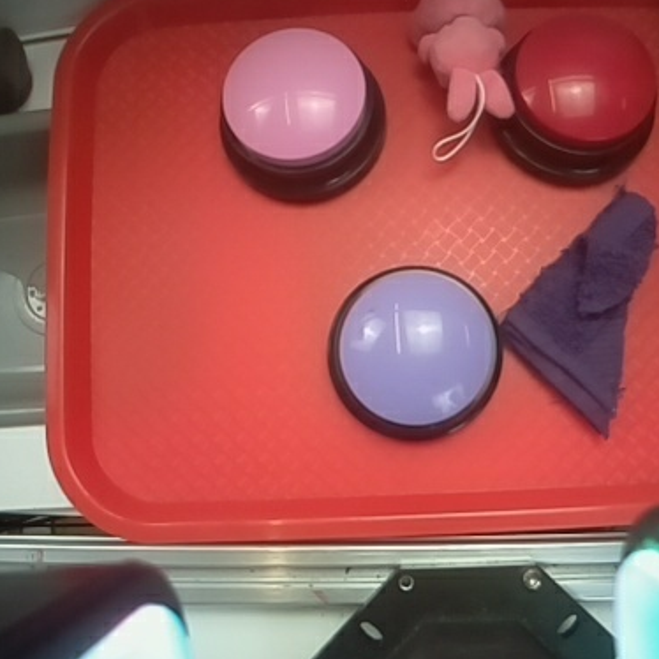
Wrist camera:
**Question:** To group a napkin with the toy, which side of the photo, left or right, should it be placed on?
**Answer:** Right.

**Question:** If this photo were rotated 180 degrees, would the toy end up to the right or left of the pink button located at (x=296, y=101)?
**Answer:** Left.

